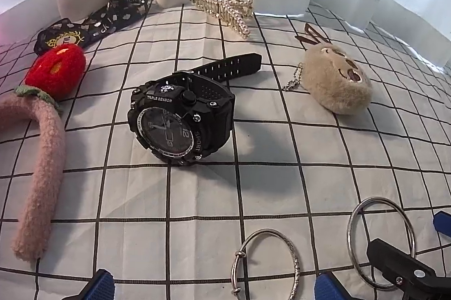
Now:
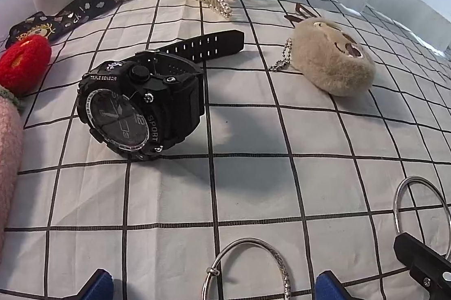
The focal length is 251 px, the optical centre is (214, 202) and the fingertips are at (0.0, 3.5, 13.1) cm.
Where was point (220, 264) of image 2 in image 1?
[245, 250]
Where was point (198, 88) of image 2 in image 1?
[231, 110]
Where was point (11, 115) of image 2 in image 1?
[55, 119]
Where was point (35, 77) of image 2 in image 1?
[72, 84]
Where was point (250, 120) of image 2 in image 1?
[267, 134]
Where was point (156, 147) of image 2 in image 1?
[197, 156]
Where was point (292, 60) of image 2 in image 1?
[302, 81]
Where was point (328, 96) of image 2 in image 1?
[332, 114]
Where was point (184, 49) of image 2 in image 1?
[212, 70]
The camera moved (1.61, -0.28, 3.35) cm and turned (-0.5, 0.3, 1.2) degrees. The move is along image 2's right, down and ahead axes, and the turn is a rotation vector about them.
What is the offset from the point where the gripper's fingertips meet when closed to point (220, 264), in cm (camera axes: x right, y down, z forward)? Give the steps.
In image 1: (245, 250)
Lens distortion: small
Corrected for the turn = (245, 250) rotated by (0.5, -0.3, -1.2) degrees = (245, 247)
Disparity in x = 245 - 220 = 25 px
Pixels from centre = 245 - 214 = 31 px
Depth = (focal length * move right - pixels from centre * move ahead) / disparity = (251 * 1.61 - 31 * 3.35) / 25 = (404.11 - 103.85) / 25 = 300.26 / 25 = 12.0 cm
Right of the camera = (x - centre x) * depth / focal length = (220 - 214) * 12.0 / 251 = 0.3 cm
Down from the camera = (y - centre y) * depth / focal length = (264 - 202) * 12.0 / 251 = 3.0 cm
Offset = (right, down, depth) - fingertips = (0.3, 3.0, 12.0) - (0.0, 3.5, 13.1) = (0.3, -0.5, -1.1) cm
If I closed now, would that point be between the fingertips? yes
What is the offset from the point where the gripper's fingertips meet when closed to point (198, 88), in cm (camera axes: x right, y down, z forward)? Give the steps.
In image 1: (231, 110)
Lens distortion: small
Corrected for the turn = (231, 110) rotated by (0.5, -0.3, -1.2) degrees = (228, 107)
Disparity in x = 228 - 198 = 30 px
Pixels from centre = 228 - 214 = 14 px
Depth = (focal length * move right - pixels from centre * move ahead) / disparity = (251 * 1.61 - 14 * 3.35) / 30 = (404.11 - 46.9) / 30 = 357.21 / 30 = 11.9 cm
Right of the camera: about -0.8 cm
Down from the camera: about -5.8 cm
Offset = (right, down, depth) - fingertips = (-0.8, -5.8, 11.9) - (0.0, 3.5, 13.1) = (-0.8, -9.3, -1.2) cm
If I closed now, would that point be between the fingertips? no
